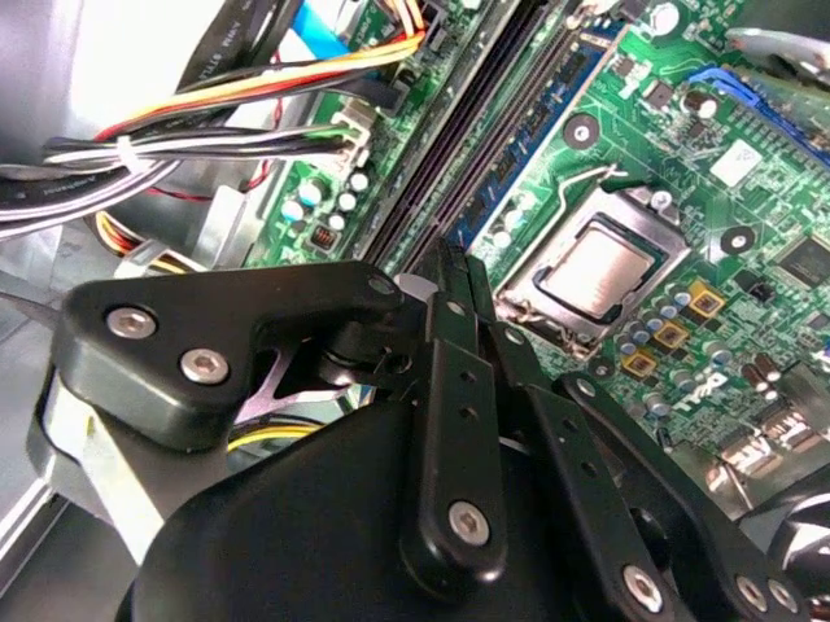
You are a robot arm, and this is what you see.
<question>Relative to the processor socket near [580, 279], is steering to the left a move toward or away from it?</question>
<answer>away from</answer>
<question>If the left and right halves of the photo were swapped, would the part of the large green motherboard near [713, 355] end up in the right half?</question>
<answer>no</answer>
<question>Imagine wiping the image blank with a sideways stroke beginning at the left border. Does the large green motherboard near [713, 355] vanish ahead of the centre point?</question>
<answer>no</answer>
<question>To slide the processor socket near [580, 279] to the horizontal centre of the photo, which way should it move, right or left?</question>
<answer>left</answer>
